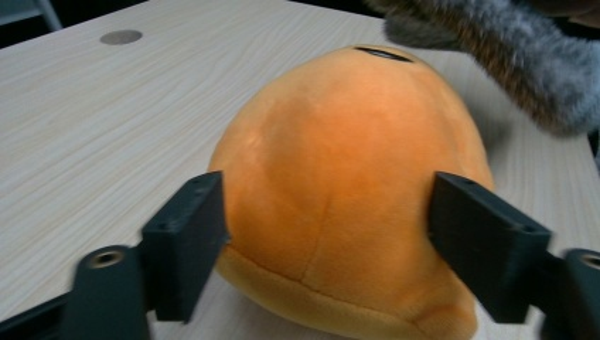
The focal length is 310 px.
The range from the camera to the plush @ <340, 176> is 9 cm.
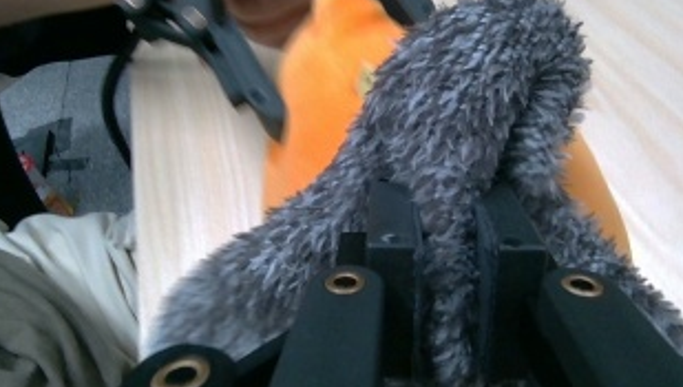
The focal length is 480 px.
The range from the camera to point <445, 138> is 8 cm.
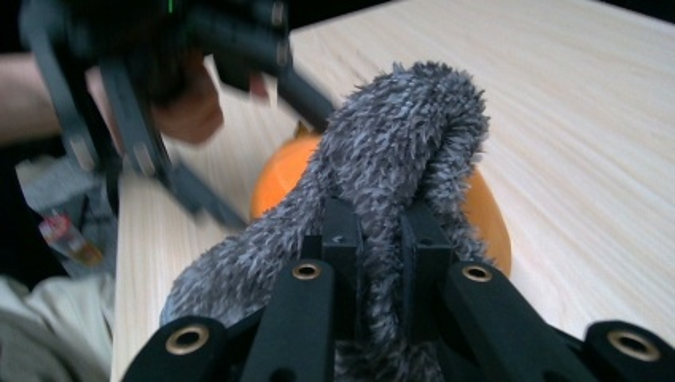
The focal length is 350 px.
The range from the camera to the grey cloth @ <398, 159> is 9 cm.
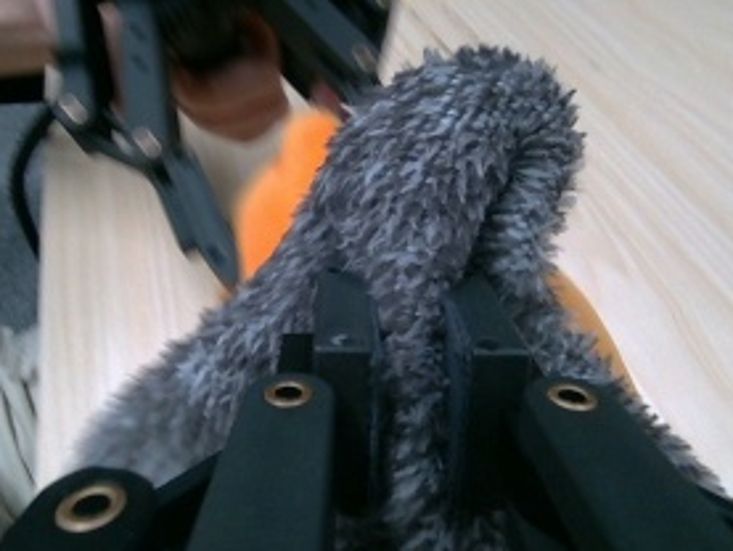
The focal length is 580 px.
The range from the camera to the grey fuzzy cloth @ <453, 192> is 8 cm.
